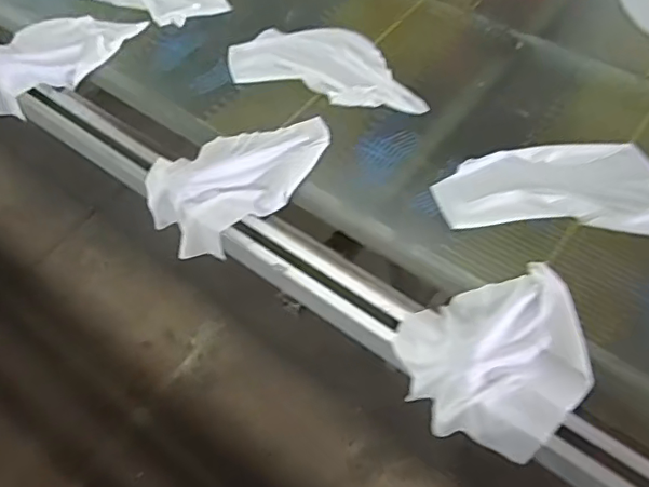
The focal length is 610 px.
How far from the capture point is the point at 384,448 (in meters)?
1.466

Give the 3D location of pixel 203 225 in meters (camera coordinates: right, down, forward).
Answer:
(-0.179, -0.027, 0.927)

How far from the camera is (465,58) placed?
111.1 cm

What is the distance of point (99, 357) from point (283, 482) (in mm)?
612

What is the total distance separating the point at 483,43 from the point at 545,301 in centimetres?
55.6

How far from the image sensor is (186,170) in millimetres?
973

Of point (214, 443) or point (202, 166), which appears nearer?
point (202, 166)

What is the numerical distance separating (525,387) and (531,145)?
41.5 cm

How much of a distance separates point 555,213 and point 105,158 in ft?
2.413

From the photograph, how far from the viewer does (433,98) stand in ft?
3.445

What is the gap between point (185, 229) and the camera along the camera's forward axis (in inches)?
37.95

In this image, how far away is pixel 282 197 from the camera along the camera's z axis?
0.961 metres

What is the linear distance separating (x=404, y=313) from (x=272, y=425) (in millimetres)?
842

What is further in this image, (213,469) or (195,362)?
(195,362)

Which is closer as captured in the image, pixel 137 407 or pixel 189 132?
pixel 189 132

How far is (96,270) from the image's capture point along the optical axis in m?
1.820

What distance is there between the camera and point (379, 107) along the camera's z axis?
105.0 cm

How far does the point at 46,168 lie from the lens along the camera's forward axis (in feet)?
7.366

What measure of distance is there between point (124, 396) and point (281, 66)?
39.00 inches

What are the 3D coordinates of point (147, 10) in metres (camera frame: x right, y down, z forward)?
(-0.359, -0.476, 1.278)

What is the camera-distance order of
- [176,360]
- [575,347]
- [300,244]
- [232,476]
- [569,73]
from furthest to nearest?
[176,360] > [232,476] > [569,73] > [300,244] > [575,347]

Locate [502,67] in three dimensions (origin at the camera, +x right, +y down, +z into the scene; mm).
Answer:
(320, -316, 1081)

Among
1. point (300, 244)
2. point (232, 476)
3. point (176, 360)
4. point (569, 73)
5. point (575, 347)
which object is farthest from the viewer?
point (176, 360)
